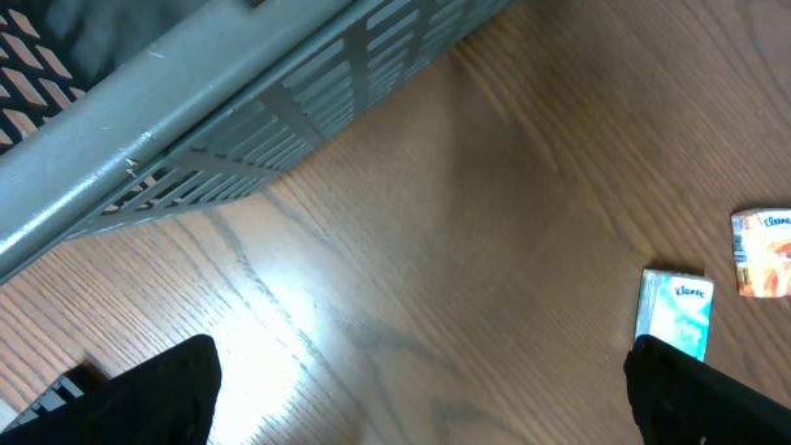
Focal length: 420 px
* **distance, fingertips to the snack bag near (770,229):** 39.6 centimeters
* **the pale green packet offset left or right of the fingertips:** right: 21.0 centimeters
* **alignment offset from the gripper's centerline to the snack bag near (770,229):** right: 29.8 centimeters, down: 9.7 centimeters
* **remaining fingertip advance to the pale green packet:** 20.9 centimeters
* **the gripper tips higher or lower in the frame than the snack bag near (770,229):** lower
